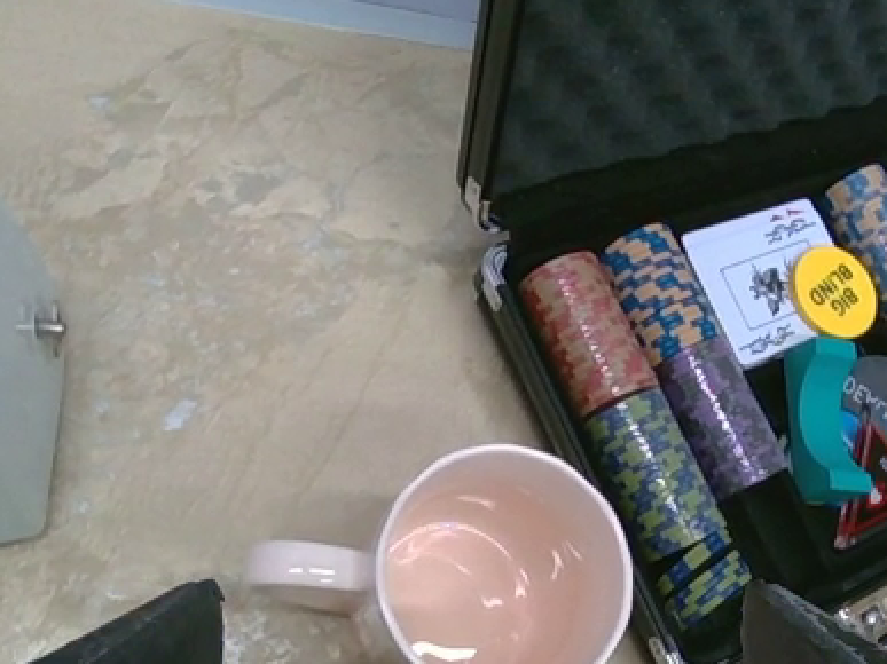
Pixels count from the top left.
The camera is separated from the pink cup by 0.374 m.
